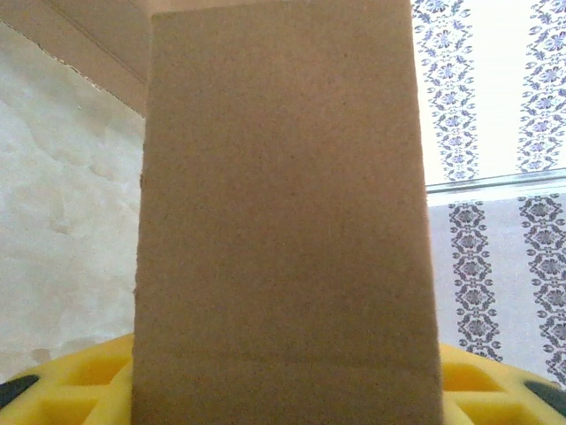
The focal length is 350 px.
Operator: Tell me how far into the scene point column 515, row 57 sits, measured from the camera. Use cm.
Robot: I'd say 49 centimeters.
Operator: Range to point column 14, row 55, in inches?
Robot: Somewhere near 7 inches.
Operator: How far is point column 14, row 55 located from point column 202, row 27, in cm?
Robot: Straight line: 19 centimeters.
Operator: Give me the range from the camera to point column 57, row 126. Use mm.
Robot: Roughly 206 millimeters from the viewpoint.
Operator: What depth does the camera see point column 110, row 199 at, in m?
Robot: Roughly 0.23 meters.
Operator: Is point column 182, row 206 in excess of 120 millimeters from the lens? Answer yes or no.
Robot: no
